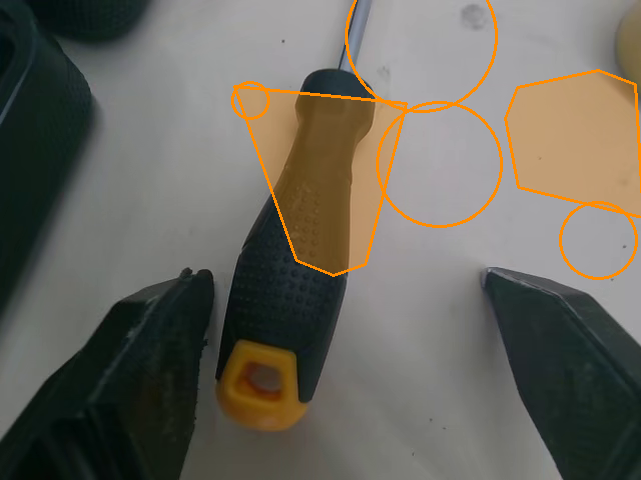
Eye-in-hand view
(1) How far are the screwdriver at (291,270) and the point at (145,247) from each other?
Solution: ~1.8 inches
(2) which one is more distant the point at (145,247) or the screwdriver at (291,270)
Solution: The point at (145,247).
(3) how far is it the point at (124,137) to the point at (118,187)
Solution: It's about 0.6 inches.
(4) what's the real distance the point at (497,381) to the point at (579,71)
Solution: I'd say 3.6 inches.
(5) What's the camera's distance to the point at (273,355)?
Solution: It's 3.0 inches away.
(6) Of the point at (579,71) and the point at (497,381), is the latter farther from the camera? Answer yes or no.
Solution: No
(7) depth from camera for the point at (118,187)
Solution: About 4.2 inches.
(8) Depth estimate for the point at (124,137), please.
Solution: That's 4.3 inches.
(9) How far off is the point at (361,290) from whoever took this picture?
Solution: It's roughly 3.9 inches from the lens.
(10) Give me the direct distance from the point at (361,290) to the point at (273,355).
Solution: Around 1.3 inches, point to point.
